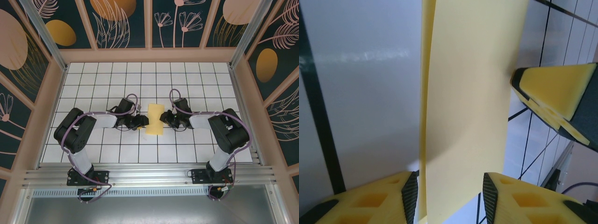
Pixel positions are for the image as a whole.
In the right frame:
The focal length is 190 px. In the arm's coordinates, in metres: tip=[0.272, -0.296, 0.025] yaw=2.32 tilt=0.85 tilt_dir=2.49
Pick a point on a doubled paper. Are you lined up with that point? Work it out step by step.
Doubled paper: pixel (472, 93)
Where the gripper would land, going straight down: (429, 167)
Gap right in the image ≈ 0.038 m
Gap up in the image ≈ 0.036 m
Image right, in the arm's axes = (cos(yaw), sin(yaw)) = (cos(2.32), sin(2.32)) = (-0.681, 0.732)
Image up, in the arm's axes = (-sin(yaw), cos(yaw)) = (-0.732, -0.681)
Move = gap right × image right + gap up × image up = 0.038 × (-0.681, 0.732) + 0.036 × (-0.732, -0.681) = (-0.052, 0.003) m
Target = tip + move = (0.272, -0.296) + (-0.052, 0.003) = (0.220, -0.293) m
Distance to move = √((-0.052)² + 0.003²) = 0.052 m
Lined up (within 0.02 m)? 0.052 ≥ 0.02, so no
